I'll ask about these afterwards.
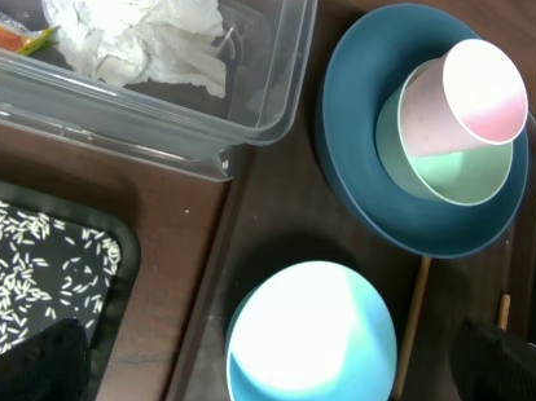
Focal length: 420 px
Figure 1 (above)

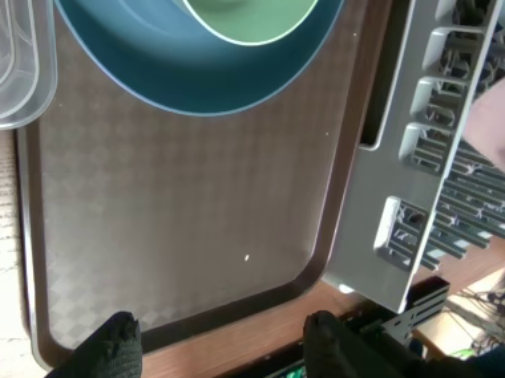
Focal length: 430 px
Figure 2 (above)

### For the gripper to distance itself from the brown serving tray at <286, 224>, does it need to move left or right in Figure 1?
left

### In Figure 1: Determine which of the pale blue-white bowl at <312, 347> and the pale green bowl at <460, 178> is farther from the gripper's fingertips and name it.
the pale green bowl

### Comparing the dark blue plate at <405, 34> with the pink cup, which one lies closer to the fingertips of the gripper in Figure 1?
the pink cup

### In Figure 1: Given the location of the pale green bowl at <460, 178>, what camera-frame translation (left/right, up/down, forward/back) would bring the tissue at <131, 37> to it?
right: 9.6 inches; down: 3.4 inches; forward: 3.1 inches

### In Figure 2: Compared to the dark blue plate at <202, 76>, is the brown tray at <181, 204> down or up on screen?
down

